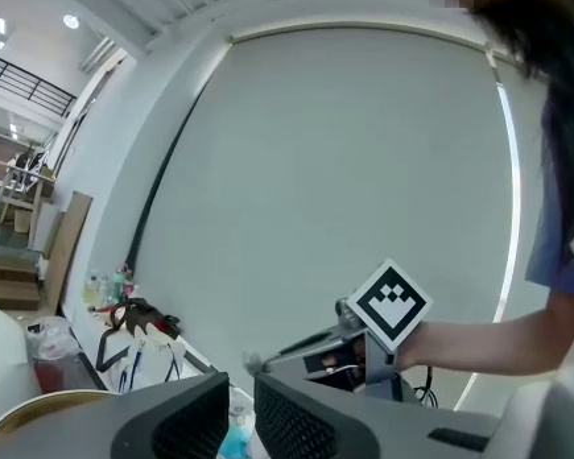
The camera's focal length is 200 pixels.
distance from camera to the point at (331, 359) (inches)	7.5
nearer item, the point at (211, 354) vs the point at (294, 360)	point at (294, 360)
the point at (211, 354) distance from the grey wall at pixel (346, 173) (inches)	34.9
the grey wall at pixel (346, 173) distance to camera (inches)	29.1
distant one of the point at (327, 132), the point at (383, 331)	point at (327, 132)
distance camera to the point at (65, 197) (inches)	48.7
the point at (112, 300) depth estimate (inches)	31.8
